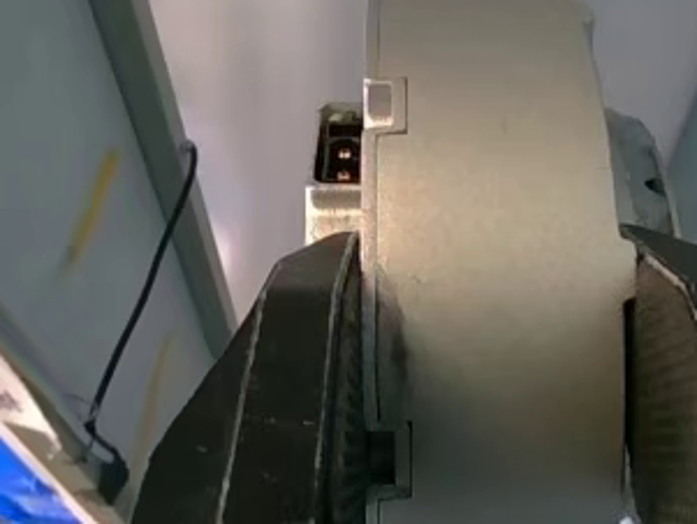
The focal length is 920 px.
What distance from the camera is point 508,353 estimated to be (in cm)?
8.6

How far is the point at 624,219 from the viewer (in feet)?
0.305

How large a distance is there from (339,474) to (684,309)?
0.031 meters

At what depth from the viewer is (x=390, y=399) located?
0.287 feet

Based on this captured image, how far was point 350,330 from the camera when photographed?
79 mm

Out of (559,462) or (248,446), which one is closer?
(248,446)

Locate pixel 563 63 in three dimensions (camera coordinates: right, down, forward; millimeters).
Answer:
(24, -22, 99)

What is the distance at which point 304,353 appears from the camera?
73mm

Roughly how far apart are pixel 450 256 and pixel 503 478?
22 millimetres

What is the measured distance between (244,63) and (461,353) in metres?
0.747

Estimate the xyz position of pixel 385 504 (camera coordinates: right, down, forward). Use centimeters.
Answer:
(0.4, 2.3, 9.1)

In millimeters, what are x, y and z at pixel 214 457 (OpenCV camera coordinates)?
(-10, 14, 68)

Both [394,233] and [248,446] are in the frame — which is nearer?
[248,446]

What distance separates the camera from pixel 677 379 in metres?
0.076

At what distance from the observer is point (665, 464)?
0.078m

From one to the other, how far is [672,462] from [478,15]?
0.055 metres

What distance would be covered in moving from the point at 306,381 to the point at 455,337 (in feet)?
0.067

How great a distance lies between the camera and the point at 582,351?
0.086 m

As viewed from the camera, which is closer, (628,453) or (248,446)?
(248,446)

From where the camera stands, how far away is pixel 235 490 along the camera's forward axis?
0.065m
